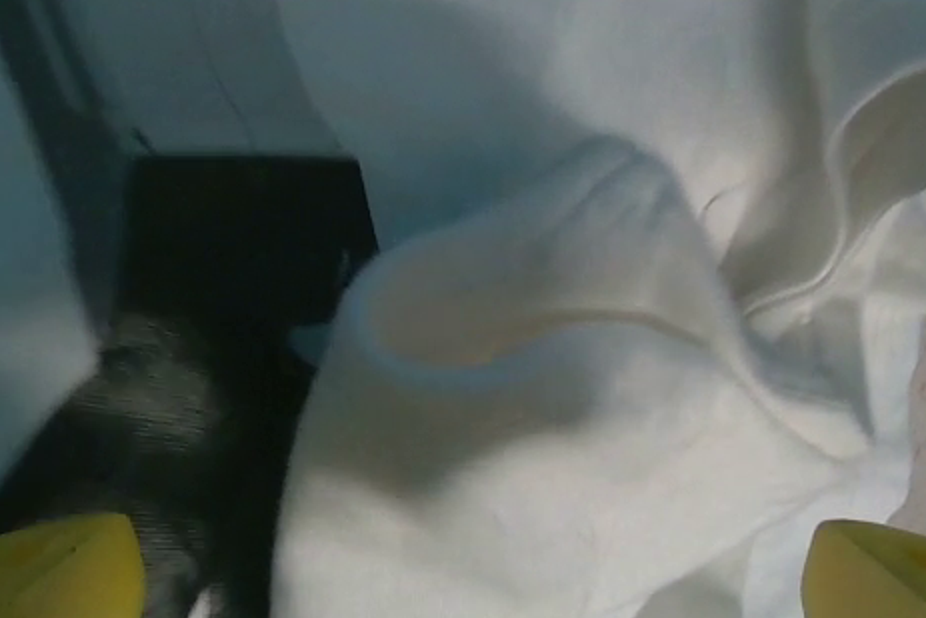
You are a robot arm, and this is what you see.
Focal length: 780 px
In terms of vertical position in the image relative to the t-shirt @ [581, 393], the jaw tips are further down.
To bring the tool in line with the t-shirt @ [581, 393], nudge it right.
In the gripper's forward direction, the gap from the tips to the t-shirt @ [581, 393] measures 0.023 meters.
